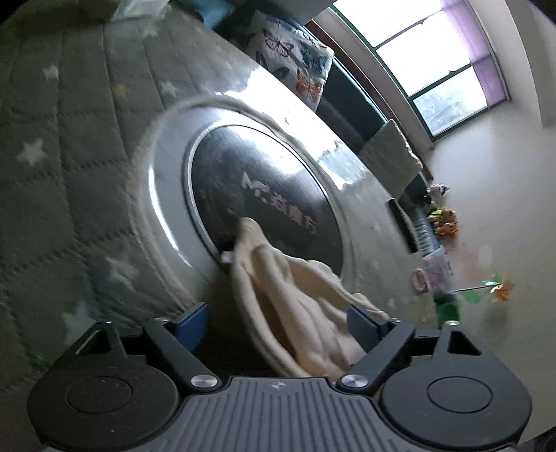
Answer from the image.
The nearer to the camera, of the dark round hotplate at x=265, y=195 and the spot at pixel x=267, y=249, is the spot at pixel x=267, y=249.
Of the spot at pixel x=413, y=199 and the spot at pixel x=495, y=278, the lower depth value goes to the spot at pixel x=495, y=278.
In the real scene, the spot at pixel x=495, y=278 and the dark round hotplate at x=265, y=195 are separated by 79.2 in, point to point.
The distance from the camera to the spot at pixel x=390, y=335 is 3.5 in.
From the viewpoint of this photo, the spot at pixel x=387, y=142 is 69.2 in away.
